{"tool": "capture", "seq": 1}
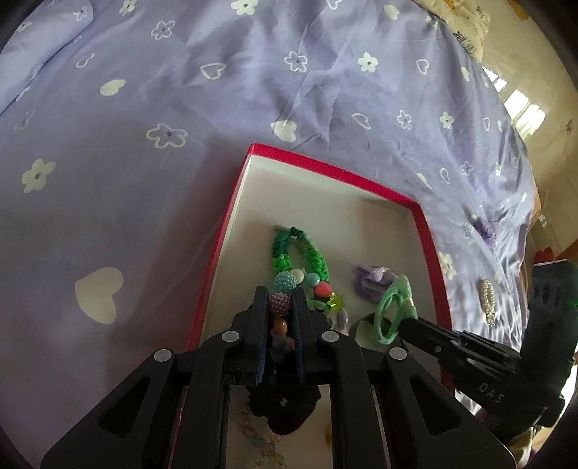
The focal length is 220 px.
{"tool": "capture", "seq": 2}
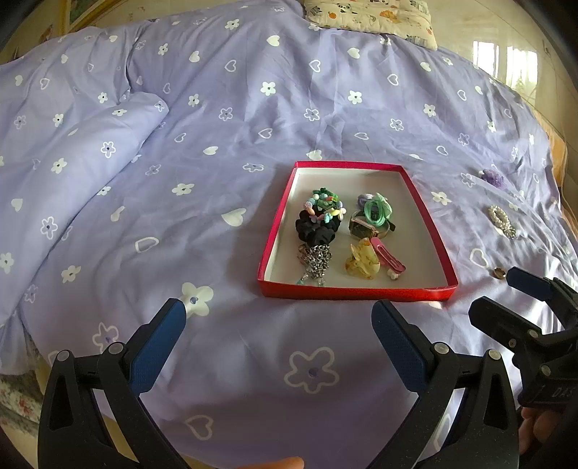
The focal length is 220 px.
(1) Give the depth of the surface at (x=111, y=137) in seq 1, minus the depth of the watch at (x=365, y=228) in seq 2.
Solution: -108 millimetres
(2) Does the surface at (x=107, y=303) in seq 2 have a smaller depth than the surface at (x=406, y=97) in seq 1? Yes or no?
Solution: yes
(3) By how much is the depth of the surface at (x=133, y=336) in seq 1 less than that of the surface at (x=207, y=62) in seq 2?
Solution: 377 millimetres
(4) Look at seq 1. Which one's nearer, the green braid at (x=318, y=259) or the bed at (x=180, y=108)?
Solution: the green braid
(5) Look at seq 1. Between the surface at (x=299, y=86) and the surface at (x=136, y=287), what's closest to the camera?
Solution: the surface at (x=136, y=287)
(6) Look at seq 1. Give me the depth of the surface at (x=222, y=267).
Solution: 152 millimetres
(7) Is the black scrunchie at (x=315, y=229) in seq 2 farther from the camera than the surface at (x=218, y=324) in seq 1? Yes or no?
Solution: yes
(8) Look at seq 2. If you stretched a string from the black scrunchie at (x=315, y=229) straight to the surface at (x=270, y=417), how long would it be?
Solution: 204 millimetres
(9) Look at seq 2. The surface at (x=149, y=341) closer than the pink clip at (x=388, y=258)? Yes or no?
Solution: yes
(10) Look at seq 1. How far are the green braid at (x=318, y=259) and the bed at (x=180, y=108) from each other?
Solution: 218 millimetres
